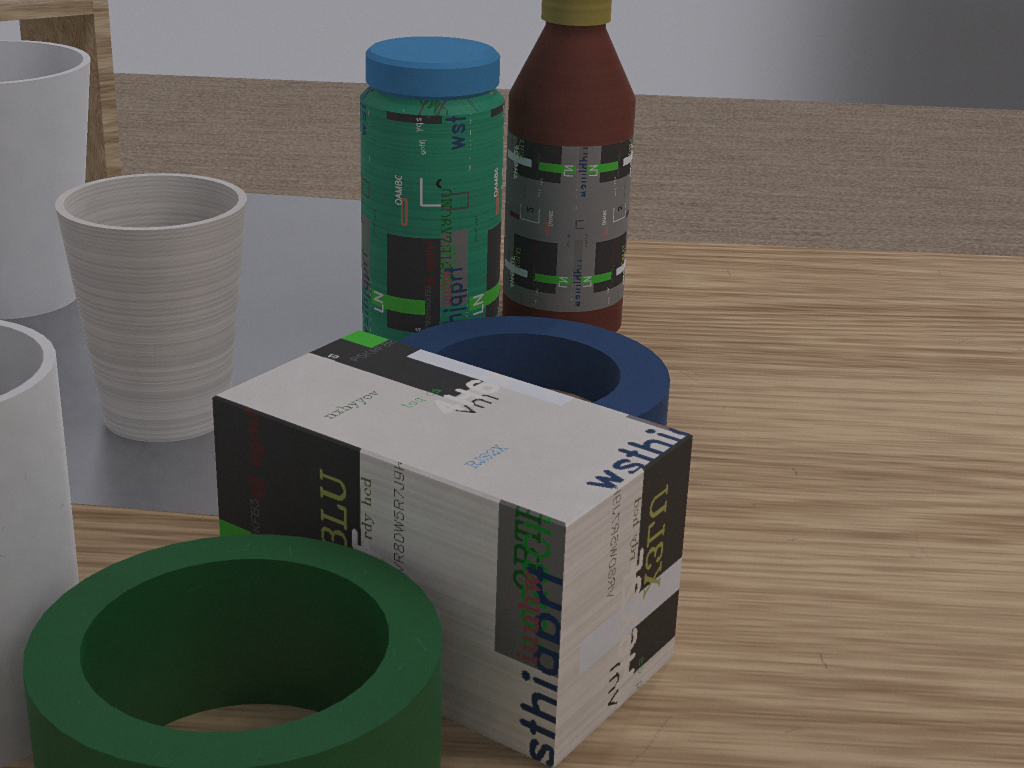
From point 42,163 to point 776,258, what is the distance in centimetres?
37.1

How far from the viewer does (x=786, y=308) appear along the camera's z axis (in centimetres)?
73.0

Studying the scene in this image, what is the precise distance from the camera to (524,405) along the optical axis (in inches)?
17.38

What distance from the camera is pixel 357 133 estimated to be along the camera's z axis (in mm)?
4520

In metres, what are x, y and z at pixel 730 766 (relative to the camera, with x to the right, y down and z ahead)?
(0.060, 0.104, 0.414)

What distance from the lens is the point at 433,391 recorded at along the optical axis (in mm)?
449

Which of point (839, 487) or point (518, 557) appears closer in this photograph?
point (518, 557)

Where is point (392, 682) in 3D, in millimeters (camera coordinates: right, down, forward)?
(-29, 72, 363)

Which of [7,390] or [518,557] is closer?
[518,557]

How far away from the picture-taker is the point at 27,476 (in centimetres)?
38.2

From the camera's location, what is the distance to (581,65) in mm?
640

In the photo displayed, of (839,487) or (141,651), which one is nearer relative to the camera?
(141,651)

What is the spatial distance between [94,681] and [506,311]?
342 millimetres

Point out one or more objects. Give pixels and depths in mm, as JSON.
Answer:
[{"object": "cup", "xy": [156, 296], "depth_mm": 548}]

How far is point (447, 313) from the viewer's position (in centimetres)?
63.8

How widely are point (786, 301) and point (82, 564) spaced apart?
0.379 metres

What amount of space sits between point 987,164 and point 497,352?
4087mm

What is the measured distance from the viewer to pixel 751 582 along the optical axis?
1.644 ft
